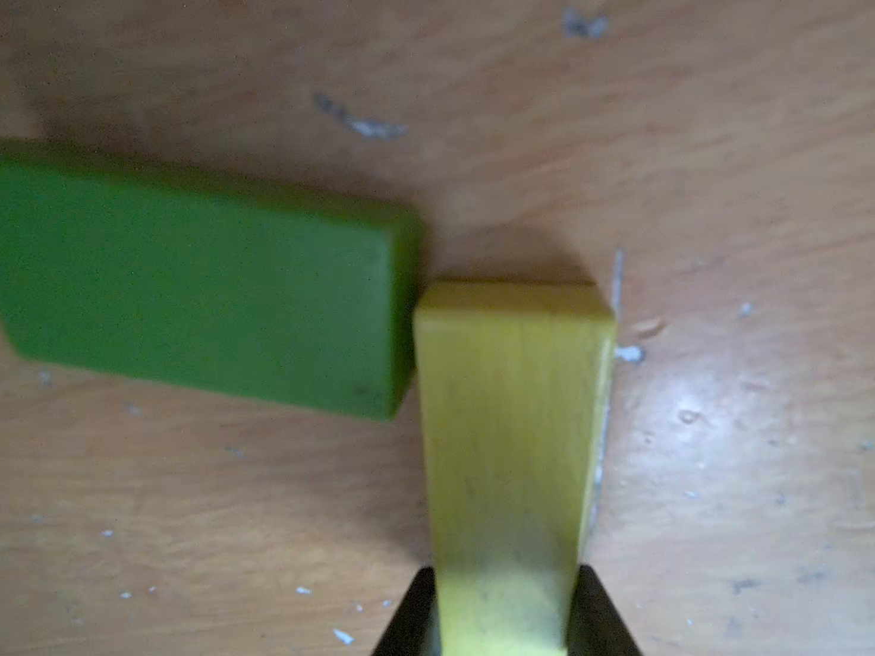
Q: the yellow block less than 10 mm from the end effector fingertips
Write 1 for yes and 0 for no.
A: 0
